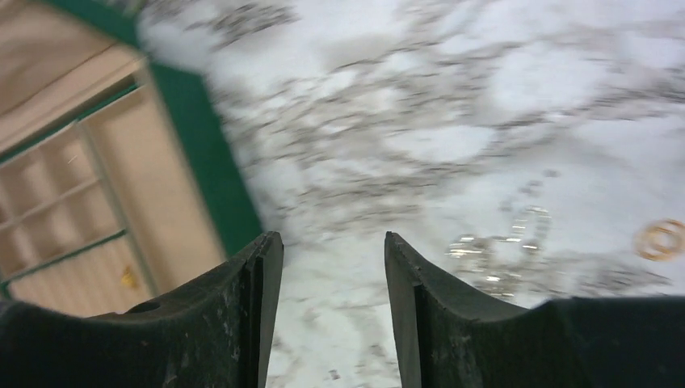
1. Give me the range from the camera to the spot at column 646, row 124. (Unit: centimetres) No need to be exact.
21 cm
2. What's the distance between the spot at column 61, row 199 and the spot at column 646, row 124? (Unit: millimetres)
412 mm
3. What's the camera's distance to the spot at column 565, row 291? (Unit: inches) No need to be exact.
9 in
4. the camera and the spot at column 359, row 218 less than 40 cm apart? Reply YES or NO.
YES
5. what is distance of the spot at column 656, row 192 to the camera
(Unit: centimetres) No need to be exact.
22 cm
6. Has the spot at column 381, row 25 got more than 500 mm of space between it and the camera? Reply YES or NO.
NO
